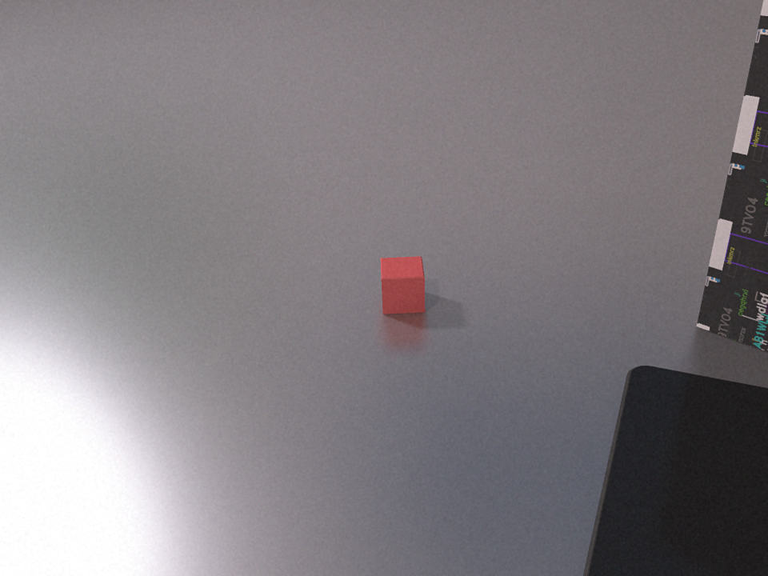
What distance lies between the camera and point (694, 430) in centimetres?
34.8

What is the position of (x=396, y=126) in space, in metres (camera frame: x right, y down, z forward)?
(0.012, -0.150, 0.725)

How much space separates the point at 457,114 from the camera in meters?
0.75

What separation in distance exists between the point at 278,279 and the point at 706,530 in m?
0.29

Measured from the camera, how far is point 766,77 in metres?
0.35

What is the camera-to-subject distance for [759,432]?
0.35 metres

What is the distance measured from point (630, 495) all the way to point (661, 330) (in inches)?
5.43

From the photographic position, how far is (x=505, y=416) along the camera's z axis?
0.37 metres

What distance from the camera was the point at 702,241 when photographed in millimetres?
515

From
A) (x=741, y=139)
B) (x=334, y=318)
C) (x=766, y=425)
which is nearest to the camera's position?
(x=766, y=425)

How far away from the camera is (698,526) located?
302mm

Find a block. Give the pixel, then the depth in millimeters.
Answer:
(402,285), 443 millimeters

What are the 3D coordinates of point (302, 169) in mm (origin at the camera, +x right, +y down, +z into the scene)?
(-67, -98, 646)

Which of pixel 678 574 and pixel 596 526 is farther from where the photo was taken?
pixel 596 526

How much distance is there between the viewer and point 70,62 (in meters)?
0.97

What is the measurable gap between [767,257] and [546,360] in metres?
0.12

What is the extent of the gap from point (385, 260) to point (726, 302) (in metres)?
0.19
